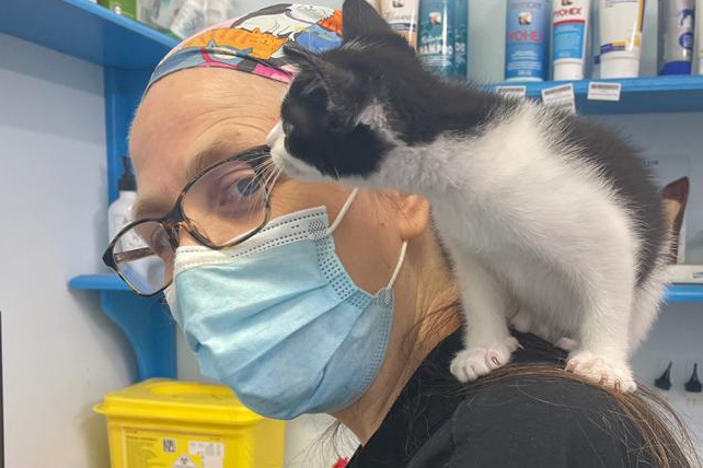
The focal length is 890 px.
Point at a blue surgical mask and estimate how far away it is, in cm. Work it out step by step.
Position in the image: (283, 317)
Endpoints: (175, 266), (379, 362)
Size in pixels = √((379 − 175)² + (362 − 266)²) = 225 px
Actual size ≈ 14.8 cm
Depth = focal length × actual size ÷ size in pixels = 890 × 14.8 ÷ 225 = 58.5 cm
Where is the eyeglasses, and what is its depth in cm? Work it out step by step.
Position in the image: (200, 218)
Endpoints: (117, 273), (274, 166)
Size in pixels = √((274 − 117)² + (273 − 166)²) = 190 px
Actual size ≈ 12.5 cm
Depth = focal length × actual size ÷ size in pixels = 890 × 12.5 ÷ 190 = 58.6 cm
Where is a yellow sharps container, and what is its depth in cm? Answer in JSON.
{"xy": [196, 466], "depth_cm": 104.0}
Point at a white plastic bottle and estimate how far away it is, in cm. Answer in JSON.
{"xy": [528, 16], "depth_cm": 94.1}
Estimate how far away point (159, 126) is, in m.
0.588
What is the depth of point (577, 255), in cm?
55.2
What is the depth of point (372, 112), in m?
0.543
